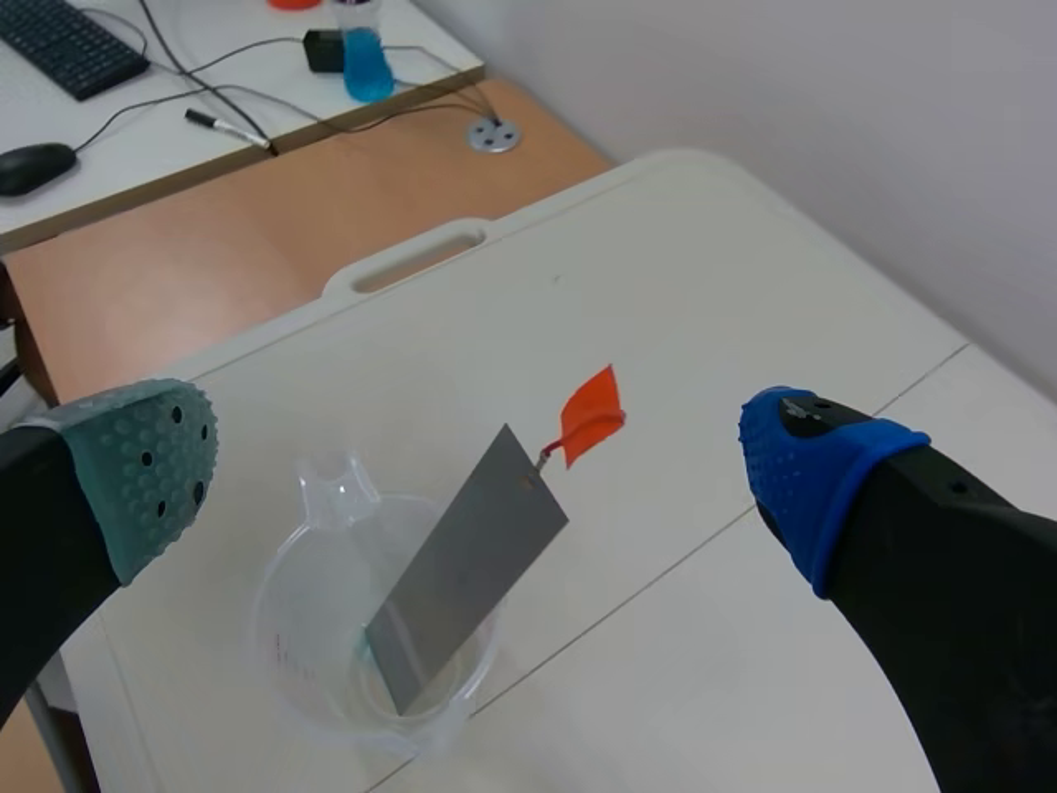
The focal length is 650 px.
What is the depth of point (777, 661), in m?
0.328
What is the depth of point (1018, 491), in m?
0.386
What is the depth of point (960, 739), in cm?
7.0
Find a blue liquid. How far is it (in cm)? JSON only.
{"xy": [369, 75], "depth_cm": 88.4}
